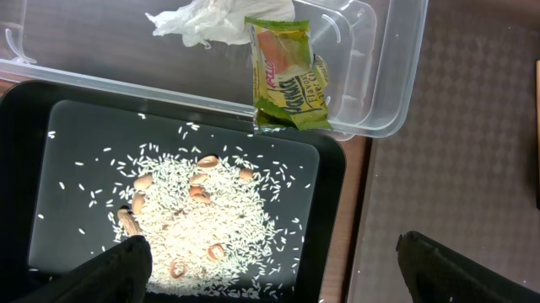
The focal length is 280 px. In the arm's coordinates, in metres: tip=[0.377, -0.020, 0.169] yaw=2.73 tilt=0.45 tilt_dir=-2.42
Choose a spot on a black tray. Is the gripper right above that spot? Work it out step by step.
Black tray: pixel (38, 112)
Where the gripper would land: (234, 178)
Offset right in the picture ≈ -0.162 m
Offset up in the picture ≈ 0.059 m
Picture right, in the arm's axes = (cos(yaw), sin(yaw)) = (cos(2.73), sin(2.73)) = (-0.916, 0.400)
Picture up, in the arm's axes = (-sin(yaw), cos(yaw)) = (-0.400, -0.916)
Move = offset right × picture right + offset up × picture up = -0.162 × (-0.916, 0.400) + 0.059 × (-0.400, -0.916) = (0.125, -0.119) m
Goal = tip + move = (0.377, -0.020) + (0.125, -0.119) = (0.502, -0.139) m
Distance to move = √(0.125² + (-0.119)²) = 0.173 m
Lined up (within 0.02 m)? 0.173 ≥ 0.02, so no
